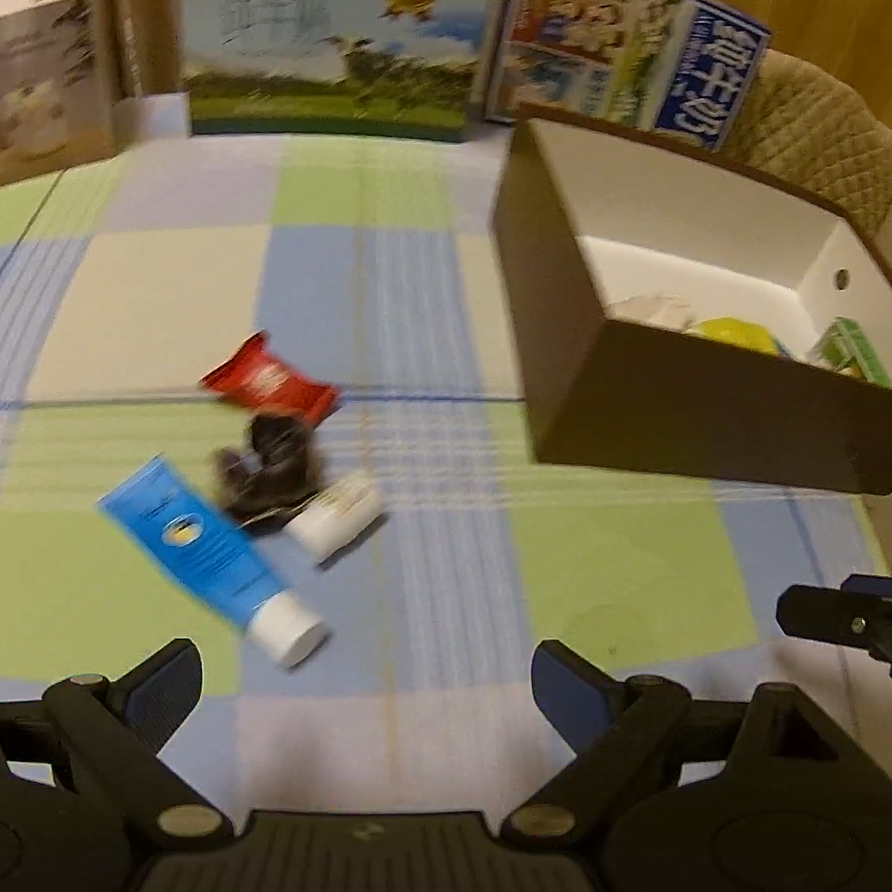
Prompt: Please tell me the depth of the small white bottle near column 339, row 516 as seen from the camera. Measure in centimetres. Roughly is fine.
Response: 29 cm.

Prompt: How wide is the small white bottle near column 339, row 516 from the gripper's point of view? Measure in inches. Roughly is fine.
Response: 1 in.

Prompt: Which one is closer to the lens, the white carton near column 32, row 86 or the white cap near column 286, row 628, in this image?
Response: The white cap.

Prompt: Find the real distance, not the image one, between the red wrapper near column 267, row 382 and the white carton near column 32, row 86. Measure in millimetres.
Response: 379 mm.

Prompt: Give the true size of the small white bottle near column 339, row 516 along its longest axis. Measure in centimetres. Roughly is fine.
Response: 5 cm.

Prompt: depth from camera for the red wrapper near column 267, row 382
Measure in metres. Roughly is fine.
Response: 0.33 m.

